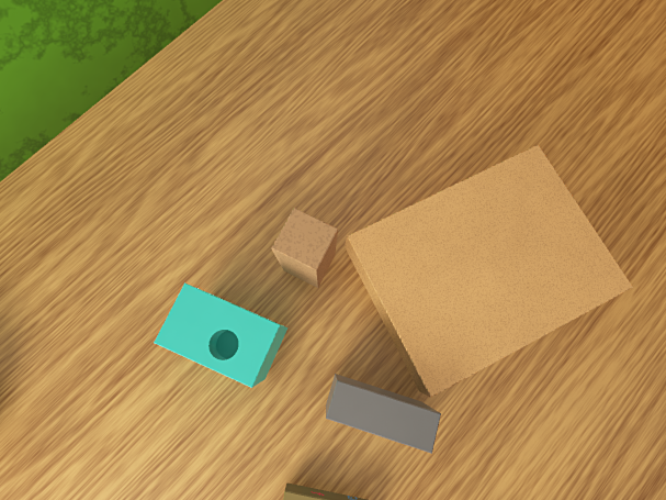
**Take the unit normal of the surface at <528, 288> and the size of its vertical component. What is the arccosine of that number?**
Roughly 0°.

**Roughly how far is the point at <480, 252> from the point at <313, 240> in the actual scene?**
Roughly 152 millimeters.

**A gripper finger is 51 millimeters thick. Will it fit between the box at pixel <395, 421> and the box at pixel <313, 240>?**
Yes.

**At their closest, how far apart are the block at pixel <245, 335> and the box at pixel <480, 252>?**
Roughly 81 millimeters.

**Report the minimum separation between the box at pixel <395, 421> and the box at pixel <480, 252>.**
Roughly 8 millimeters.

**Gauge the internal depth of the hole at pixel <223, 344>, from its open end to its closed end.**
Roughly 22 millimeters.

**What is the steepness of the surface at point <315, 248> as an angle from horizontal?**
Roughly 0°.

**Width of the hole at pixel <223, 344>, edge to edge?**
Roughly 22 millimeters.

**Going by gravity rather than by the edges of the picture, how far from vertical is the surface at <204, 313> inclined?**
Roughly 90°.

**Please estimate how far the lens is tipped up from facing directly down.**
Roughly 13°.

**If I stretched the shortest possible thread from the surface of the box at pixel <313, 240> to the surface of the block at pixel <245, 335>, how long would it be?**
Roughly 45 millimeters.

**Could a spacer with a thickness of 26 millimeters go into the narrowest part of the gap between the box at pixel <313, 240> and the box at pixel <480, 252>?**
No.

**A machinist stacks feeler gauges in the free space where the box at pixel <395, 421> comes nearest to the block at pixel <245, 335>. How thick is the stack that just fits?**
Roughly 55 millimeters.

